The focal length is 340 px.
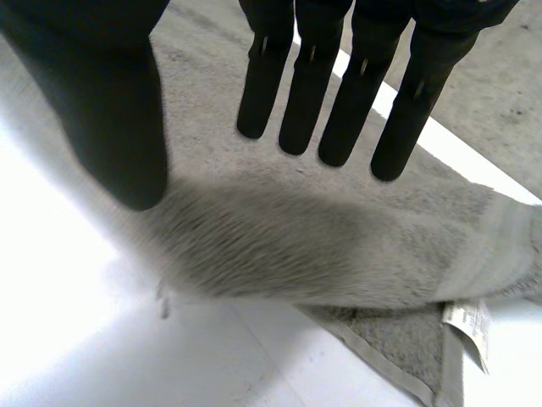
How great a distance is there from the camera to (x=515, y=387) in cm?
19.1

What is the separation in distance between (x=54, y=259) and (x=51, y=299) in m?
0.019

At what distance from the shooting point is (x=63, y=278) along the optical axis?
14.8 centimetres

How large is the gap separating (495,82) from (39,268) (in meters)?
0.643

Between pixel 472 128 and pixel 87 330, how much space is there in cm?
60.9

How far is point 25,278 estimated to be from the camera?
14.4 cm

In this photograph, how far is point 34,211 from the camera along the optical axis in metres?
0.161

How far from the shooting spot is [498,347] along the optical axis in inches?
8.04

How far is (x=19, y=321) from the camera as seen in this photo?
134mm

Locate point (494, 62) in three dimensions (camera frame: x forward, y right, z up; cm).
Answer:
(53.4, 36.7, 22.4)

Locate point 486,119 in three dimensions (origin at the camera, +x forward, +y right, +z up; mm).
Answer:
(538, 355, 133)

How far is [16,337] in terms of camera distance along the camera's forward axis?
5.15 inches

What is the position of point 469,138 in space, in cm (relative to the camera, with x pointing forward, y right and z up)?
(55.0, 33.5, 10.3)

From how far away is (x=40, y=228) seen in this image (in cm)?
15.8

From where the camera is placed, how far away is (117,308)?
146 millimetres

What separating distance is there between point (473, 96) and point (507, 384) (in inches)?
19.60

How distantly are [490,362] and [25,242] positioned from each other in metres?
0.259

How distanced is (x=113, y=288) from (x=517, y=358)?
0.238 meters
